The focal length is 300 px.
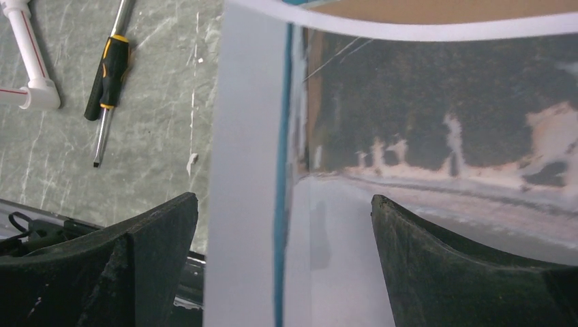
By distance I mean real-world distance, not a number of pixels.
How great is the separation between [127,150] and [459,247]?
464 mm

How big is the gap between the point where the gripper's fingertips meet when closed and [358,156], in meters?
0.171

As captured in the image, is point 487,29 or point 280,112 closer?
point 487,29

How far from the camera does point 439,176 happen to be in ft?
0.904

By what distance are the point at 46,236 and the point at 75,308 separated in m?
0.544

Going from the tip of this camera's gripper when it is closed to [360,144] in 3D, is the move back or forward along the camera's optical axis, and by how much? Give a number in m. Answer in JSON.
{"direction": "forward", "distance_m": 0.153}

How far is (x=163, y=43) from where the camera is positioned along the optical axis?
0.400 m

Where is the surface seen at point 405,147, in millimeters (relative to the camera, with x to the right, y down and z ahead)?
(108, -14, 288)

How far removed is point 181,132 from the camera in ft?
1.304

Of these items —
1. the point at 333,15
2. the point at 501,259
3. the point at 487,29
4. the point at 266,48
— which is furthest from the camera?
the point at 266,48

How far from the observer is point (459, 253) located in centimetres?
7.4

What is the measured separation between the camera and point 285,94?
32.7 cm

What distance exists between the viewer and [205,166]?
386 millimetres

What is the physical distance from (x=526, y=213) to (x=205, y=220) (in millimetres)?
350

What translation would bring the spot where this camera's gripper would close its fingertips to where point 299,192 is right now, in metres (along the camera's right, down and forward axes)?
(0.011, 0.014, 0.175)

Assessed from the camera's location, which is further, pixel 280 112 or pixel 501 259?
pixel 280 112

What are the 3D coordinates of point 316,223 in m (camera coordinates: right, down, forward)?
(0.023, 0.065, 0.315)

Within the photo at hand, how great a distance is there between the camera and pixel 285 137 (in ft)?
1.075

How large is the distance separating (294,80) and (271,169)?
102 millimetres

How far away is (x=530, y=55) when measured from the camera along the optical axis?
25.2 cm

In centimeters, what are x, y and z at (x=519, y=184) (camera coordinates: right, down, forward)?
(19.8, 2.0, 25.8)

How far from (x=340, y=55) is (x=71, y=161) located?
46.9 centimetres

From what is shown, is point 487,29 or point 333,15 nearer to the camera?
point 487,29

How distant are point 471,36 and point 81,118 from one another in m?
0.545

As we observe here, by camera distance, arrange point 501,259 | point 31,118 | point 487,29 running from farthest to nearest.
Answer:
1. point 31,118
2. point 487,29
3. point 501,259

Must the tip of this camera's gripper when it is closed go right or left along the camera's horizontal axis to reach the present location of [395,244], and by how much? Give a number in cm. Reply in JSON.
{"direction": "right", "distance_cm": 4.4}

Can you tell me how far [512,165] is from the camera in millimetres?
260
